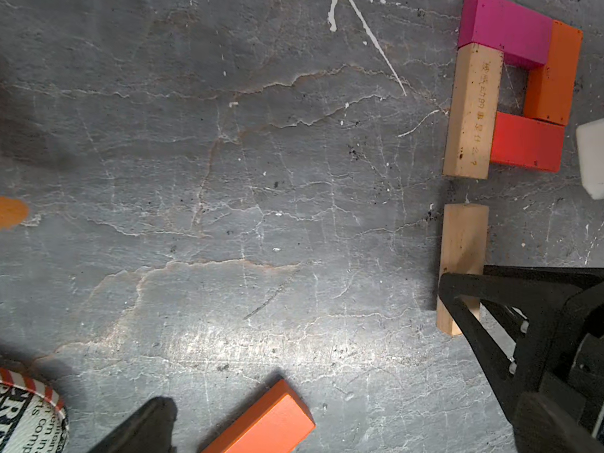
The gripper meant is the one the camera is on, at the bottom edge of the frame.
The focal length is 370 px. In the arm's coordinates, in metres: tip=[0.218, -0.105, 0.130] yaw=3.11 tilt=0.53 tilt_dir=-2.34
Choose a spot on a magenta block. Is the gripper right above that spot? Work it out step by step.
Magenta block: pixel (504, 28)
Where the gripper would land: (270, 292)
Gap right in the picture: about 0.142 m
Gap up in the picture: about 0.147 m
Picture right, in the arm's axes = (cos(yaw), sin(yaw)) = (cos(3.11), sin(3.11)) = (-1.000, 0.032)
Picture up, in the arm's axes = (-sin(yaw), cos(yaw)) = (-0.032, -1.000)
Move = gap right * picture right + gap up * picture up = 0.142 * (-1.000, 0.032) + 0.147 * (-0.032, -1.000) = (-0.147, -0.142) m
New position = tip + move = (0.218, -0.105) + (-0.147, -0.142) = (0.071, -0.247) m
Length of the move = sqrt((-0.147)^2 + (-0.142)^2) = 0.204 m
Lined up (within 0.02 m)? 0.204 >= 0.02, so no
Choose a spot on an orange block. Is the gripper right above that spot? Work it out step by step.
Orange block: pixel (555, 72)
Where the gripper would land: (270, 292)
Gap right in the picture: about 0.188 m
Gap up in the picture: about 0.126 m
Picture right, in the arm's axes = (cos(yaw), sin(yaw)) = (cos(3.11), sin(3.11)) = (-1.000, 0.032)
Picture up, in the arm's axes = (-sin(yaw), cos(yaw)) = (-0.032, -1.000)
Move = gap right * picture right + gap up * picture up = 0.188 * (-1.000, 0.032) + 0.126 * (-0.032, -1.000) = (-0.192, -0.120) m
New position = tip + move = (0.218, -0.105) + (-0.192, -0.120) = (0.026, -0.225) m
Length of the move = sqrt((-0.192)^2 + (-0.120)^2) = 0.226 m
Lined up (within 0.02 m)? 0.226 >= 0.02, so no
